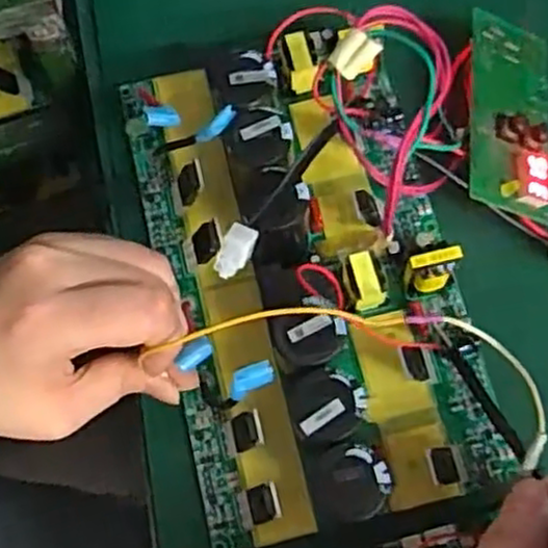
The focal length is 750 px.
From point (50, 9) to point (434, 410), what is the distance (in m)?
0.283

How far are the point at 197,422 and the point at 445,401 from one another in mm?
115

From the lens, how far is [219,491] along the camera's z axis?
33.7 cm

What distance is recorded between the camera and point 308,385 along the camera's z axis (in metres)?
0.299

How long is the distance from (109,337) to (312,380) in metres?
0.082

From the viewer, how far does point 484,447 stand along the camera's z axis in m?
0.337

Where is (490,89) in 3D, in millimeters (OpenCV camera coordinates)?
(106, -90, 371)

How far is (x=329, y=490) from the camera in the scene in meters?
0.289

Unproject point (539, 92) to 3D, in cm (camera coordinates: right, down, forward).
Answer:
(13.6, -9.3, 38.6)

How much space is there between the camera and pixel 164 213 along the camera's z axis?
1.251 feet

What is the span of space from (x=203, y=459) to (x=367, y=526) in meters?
0.079

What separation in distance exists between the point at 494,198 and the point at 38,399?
0.222m

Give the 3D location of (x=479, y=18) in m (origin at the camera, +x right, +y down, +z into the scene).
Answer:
(0.105, -0.130, 0.387)

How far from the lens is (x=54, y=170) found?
503 millimetres

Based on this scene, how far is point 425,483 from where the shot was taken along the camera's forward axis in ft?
1.093

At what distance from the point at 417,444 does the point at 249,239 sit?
0.431 feet

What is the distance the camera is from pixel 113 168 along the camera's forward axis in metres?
0.403

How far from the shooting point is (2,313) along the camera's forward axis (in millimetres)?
276
